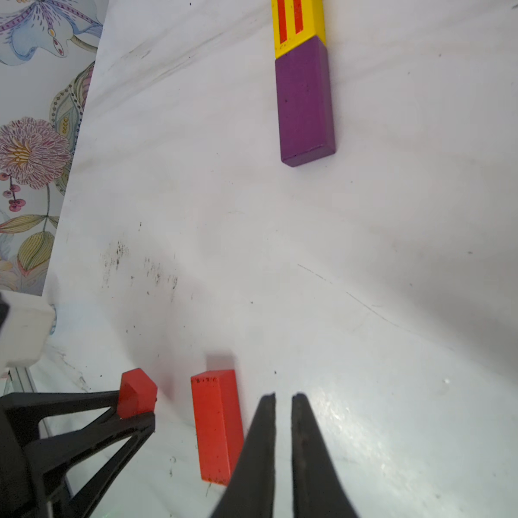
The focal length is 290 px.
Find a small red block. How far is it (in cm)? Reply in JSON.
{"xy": [219, 430], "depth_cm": 17.9}
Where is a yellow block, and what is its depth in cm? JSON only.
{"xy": [294, 35], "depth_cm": 16.3}
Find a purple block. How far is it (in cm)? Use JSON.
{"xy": [303, 74], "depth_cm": 15.8}
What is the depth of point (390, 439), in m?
0.135
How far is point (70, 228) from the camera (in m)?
0.370
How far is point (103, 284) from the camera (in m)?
0.310
